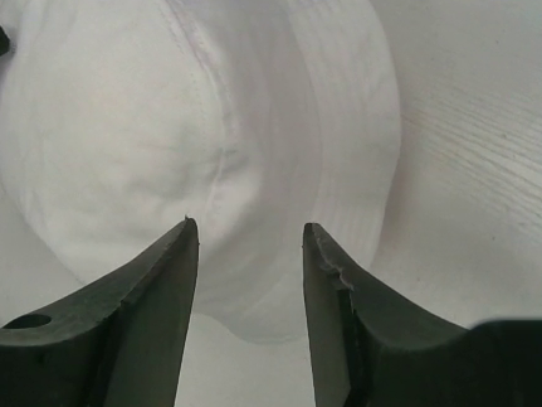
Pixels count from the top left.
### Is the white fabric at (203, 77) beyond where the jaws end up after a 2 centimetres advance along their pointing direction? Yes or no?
yes

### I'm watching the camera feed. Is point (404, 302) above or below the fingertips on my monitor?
below

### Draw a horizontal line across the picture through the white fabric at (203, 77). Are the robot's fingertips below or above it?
below

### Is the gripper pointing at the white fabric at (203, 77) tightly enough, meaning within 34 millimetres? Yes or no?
yes

